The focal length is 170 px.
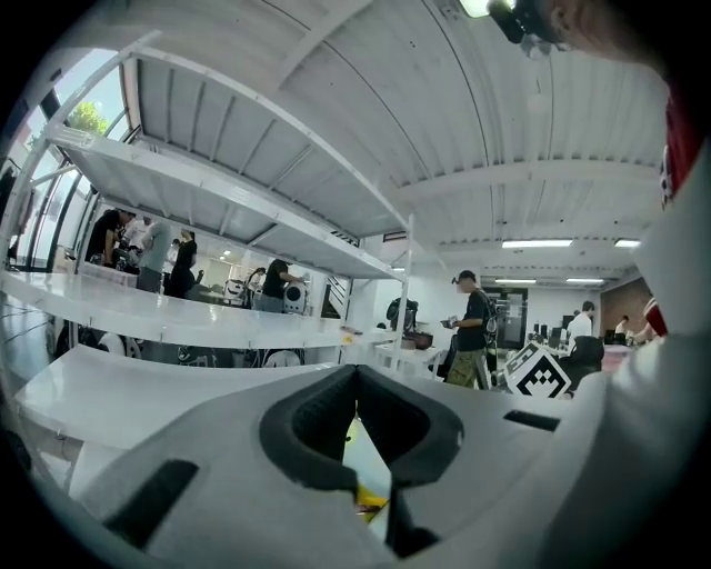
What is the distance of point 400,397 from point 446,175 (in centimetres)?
245.5

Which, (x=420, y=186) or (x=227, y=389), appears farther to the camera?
(x=420, y=186)

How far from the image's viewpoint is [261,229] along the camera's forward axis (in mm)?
703

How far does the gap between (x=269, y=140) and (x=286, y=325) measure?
91.0 cm

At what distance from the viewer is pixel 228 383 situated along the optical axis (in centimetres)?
68.1

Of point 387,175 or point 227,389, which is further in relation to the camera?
point 387,175

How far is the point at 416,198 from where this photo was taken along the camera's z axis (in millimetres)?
2137

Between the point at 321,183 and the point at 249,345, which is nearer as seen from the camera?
the point at 249,345

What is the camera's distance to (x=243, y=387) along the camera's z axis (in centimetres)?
70.6

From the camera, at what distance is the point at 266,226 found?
0.665 meters

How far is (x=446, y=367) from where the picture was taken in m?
2.404

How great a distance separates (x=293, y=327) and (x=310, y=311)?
3.233 meters

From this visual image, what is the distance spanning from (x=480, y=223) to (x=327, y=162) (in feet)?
9.915

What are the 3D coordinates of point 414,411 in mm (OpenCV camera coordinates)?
(24, 52, 55)

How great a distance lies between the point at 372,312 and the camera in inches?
66.85

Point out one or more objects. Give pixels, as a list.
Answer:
- container (372, 506)

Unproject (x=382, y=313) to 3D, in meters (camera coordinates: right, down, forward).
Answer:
(0.875, 0.986, 5.147)

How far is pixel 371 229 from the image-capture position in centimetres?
145.4
